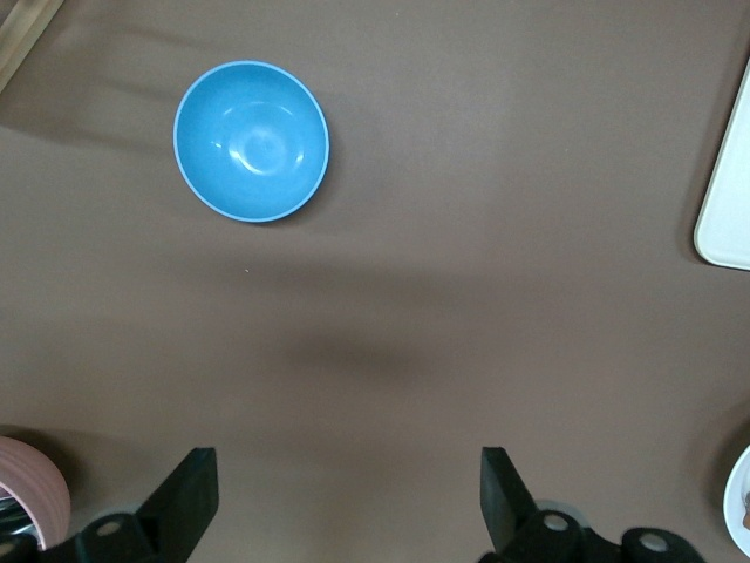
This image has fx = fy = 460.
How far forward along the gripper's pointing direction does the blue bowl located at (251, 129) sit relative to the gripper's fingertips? about 276mm
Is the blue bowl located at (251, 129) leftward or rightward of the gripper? left
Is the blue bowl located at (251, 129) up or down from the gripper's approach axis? up
